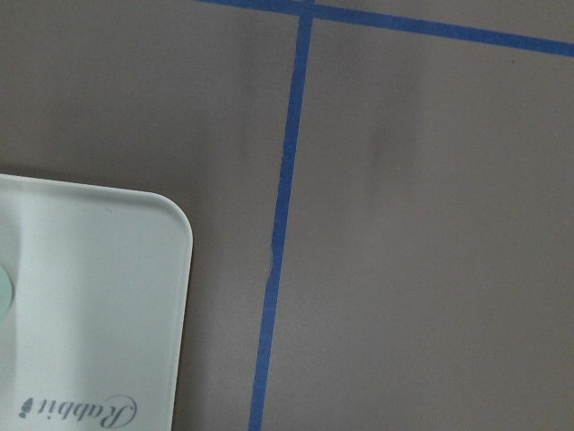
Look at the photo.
Along the viewing direction, how far away is point (57,344)? Report lengths in cm.
Answer: 31.6 cm.
How long would a straight line from point (324,332) to point (375,145) be? Report lengths in cm.
Answer: 15.3 cm.
Give me the depth of point (375,145). Report lengths in cm.
Answer: 32.0 cm.
So how far away from us is point (435,119) in this picture? Report lengths in cm.
Answer: 32.1 cm.
